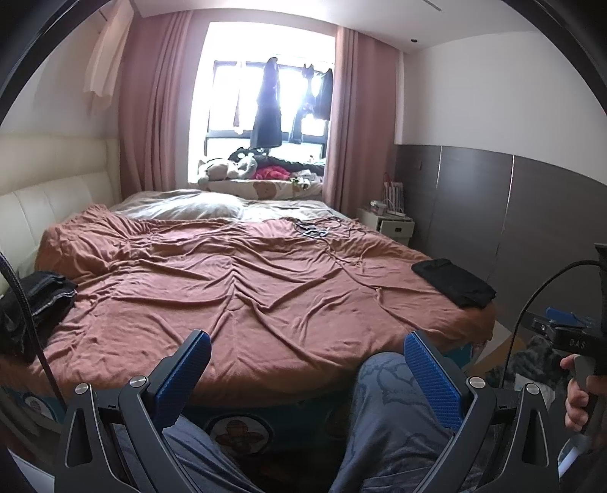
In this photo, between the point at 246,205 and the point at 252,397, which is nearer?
the point at 252,397

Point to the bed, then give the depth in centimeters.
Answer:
[247, 288], 63.6 centimeters

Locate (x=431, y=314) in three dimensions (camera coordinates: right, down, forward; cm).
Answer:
(34.5, 14.2, 56.1)

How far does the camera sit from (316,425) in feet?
1.443

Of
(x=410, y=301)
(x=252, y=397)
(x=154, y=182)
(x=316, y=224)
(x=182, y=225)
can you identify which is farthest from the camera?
(x=154, y=182)

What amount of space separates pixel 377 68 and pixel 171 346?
8.269 feet

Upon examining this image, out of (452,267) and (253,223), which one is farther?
(253,223)

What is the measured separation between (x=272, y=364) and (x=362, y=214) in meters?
1.847

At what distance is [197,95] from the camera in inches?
58.97

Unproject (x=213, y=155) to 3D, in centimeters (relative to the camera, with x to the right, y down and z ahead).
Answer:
(-99.0, -115.2, 218.5)

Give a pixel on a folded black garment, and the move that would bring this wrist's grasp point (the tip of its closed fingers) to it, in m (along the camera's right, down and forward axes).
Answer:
(453, 283), offset (0.515, 0.036, 0.559)

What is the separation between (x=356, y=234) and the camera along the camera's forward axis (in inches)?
44.20

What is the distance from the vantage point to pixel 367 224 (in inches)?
77.24

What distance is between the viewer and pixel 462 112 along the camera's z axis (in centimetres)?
123.9

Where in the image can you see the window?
[247,94]

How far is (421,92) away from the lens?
5.122 ft

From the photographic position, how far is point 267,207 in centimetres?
164.4

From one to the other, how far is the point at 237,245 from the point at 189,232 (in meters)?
0.341

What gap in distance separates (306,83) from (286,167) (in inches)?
37.02

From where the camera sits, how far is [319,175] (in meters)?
2.137
